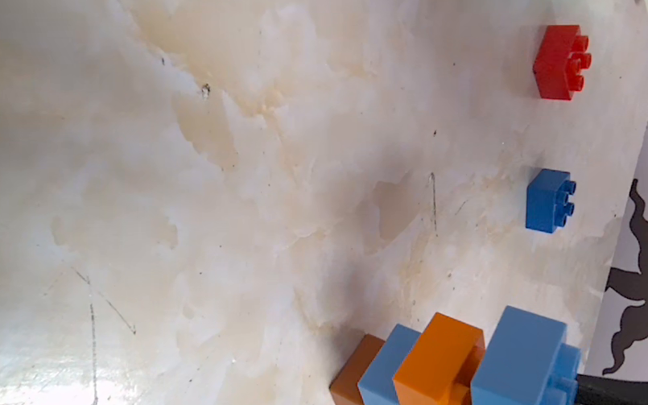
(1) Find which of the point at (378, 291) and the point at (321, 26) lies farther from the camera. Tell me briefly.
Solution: The point at (378, 291) is deeper.
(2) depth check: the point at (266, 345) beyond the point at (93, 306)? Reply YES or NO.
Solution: YES
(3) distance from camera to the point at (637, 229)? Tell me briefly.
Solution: Approximately 72.0 cm.
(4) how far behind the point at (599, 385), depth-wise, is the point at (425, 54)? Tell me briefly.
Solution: The point at (425, 54) is 5.9 cm farther back.
